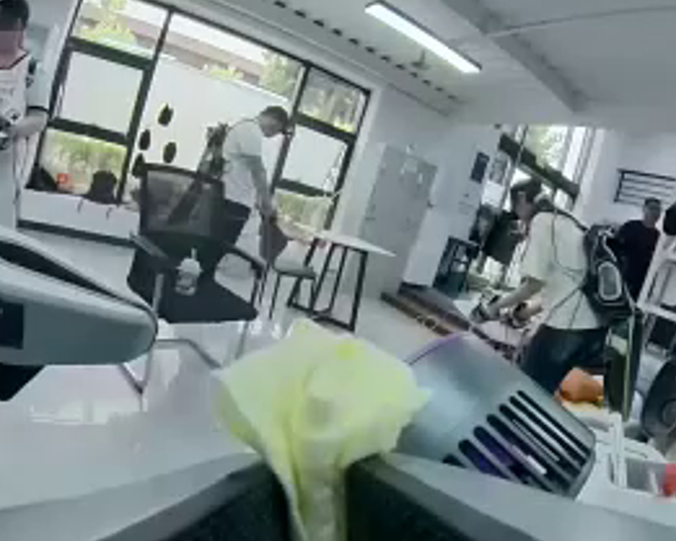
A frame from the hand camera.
The spot at pixel (190, 122) is less than 7 meters from camera, true? yes
Tell me how far into the scene the spot at pixel (384, 169) sits, measured from the camera. approx. 4.42 meters
Given 3 meters, is the spot at pixel (325, 141) nearer the camera than that? no
Is the distance from the camera to the spot at pixel (117, 146) smaller than the distance from the camera to the spot at pixel (612, 84)? no
So how far away from us is the spot at pixel (371, 159) in this picture? approx. 4.47 meters
